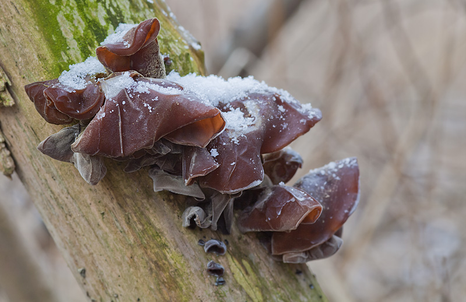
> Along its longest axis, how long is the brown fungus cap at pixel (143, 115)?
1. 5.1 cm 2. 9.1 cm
1.
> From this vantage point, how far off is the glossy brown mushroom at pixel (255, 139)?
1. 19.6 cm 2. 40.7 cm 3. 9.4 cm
1.
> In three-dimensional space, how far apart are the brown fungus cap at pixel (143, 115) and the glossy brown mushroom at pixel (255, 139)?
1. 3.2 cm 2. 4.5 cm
2.
